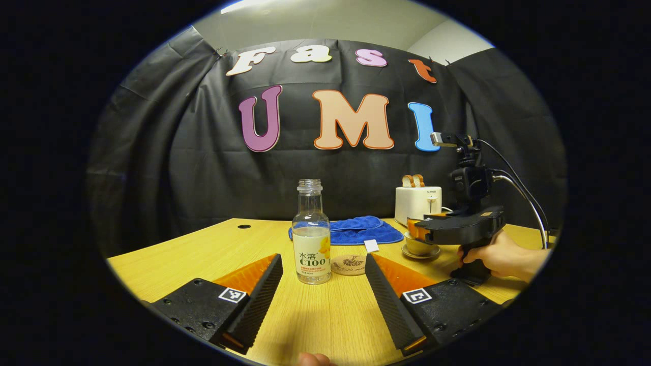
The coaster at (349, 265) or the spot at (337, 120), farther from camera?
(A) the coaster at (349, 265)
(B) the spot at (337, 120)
(B)
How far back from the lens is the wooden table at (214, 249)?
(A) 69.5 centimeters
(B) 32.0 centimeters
(B)
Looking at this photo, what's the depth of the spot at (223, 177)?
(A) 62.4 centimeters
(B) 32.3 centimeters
(A)
